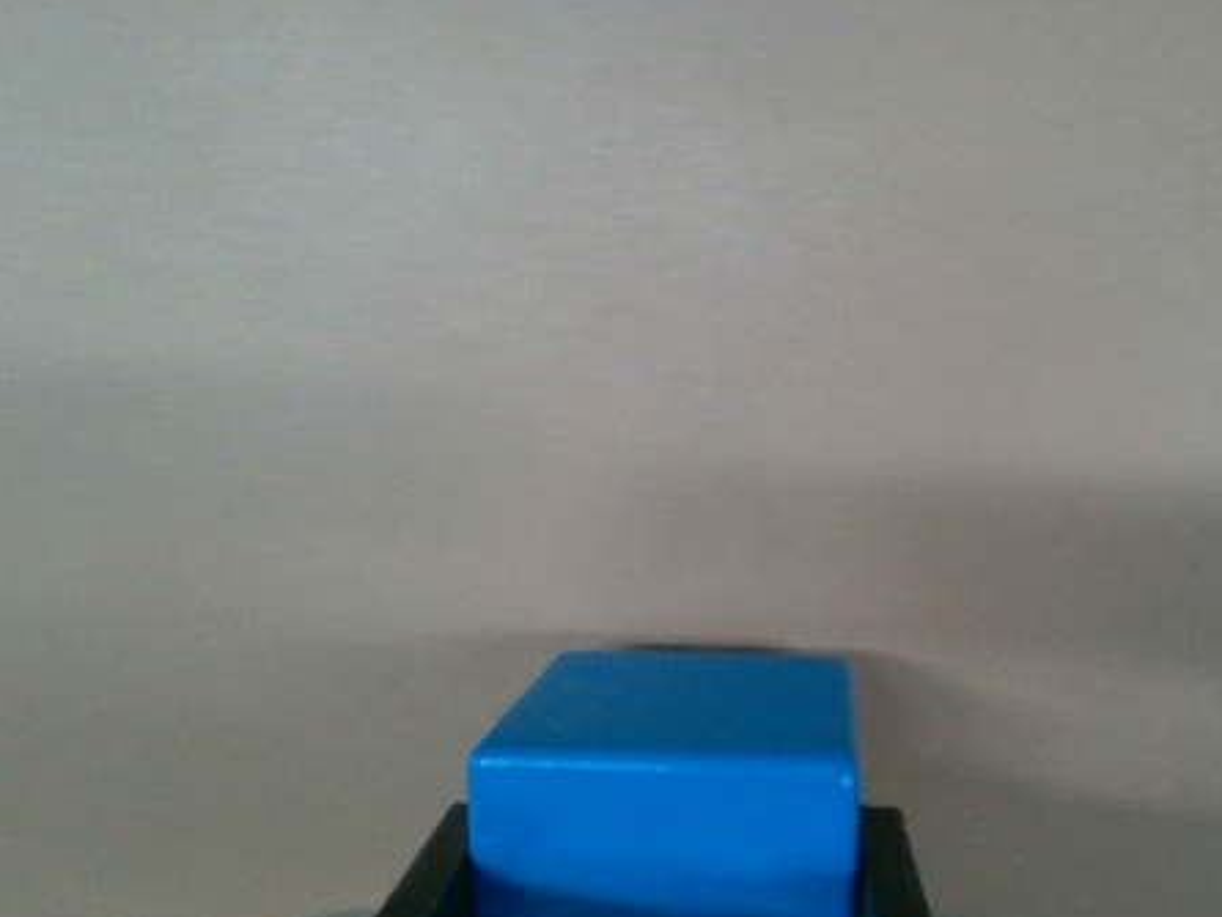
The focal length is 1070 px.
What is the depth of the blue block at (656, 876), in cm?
13.7
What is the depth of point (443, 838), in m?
0.144
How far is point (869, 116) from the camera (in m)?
0.182
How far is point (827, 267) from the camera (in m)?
0.186
